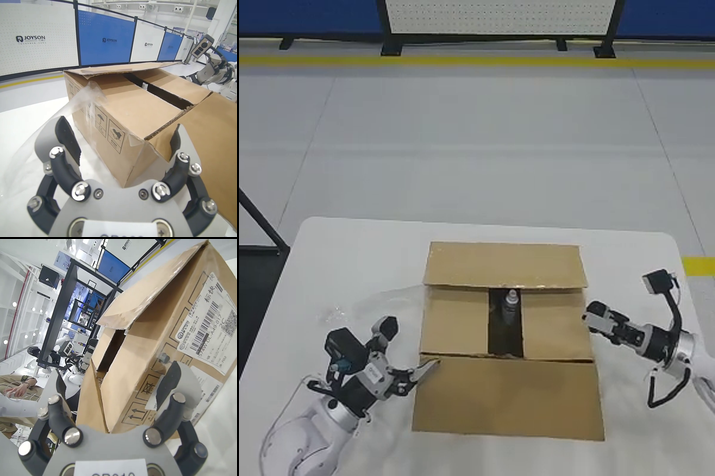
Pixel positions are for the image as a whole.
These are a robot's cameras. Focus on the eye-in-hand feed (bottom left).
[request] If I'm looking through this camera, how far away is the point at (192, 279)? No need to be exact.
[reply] Approximately 0.12 m
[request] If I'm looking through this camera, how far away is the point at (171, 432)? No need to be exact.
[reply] Approximately 0.06 m
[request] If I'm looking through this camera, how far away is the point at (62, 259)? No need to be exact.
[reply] Approximately 3.19 m
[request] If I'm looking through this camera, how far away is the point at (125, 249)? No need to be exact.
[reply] Approximately 2.59 m
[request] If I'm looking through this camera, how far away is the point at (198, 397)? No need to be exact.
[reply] Approximately 0.07 m
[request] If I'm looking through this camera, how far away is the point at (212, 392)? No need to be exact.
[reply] Approximately 0.19 m
